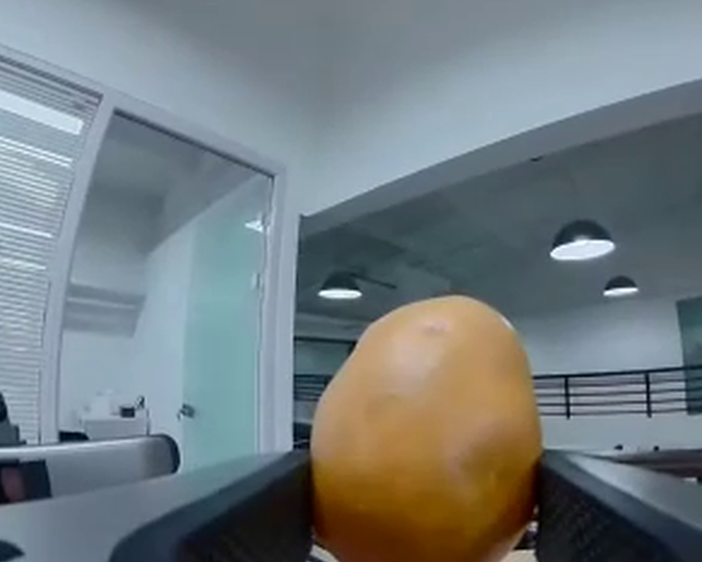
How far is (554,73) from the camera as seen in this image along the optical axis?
112.3cm

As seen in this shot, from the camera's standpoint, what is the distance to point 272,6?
2101 mm

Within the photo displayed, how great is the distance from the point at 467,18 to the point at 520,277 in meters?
6.169

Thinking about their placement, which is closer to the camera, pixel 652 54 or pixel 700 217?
pixel 652 54

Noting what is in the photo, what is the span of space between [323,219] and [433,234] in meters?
4.059

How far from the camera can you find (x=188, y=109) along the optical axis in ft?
5.574

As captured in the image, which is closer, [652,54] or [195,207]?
[652,54]

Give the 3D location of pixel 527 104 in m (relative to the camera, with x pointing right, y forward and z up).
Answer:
(0.657, 1.189, 0.692)

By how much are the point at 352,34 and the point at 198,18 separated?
980mm

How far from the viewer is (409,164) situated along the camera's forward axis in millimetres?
1574

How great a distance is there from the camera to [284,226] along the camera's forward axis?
6.430 ft

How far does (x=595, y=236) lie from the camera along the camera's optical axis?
2.257 m

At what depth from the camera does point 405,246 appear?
6.287 m

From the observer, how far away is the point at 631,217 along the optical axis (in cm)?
449.3

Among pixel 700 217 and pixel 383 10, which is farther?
pixel 700 217

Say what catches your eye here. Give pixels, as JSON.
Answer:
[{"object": "potato", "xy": [429, 450]}]

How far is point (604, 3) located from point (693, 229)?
19.047 feet

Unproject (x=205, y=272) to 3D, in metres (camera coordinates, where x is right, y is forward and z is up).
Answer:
(-0.757, 1.859, 0.044)
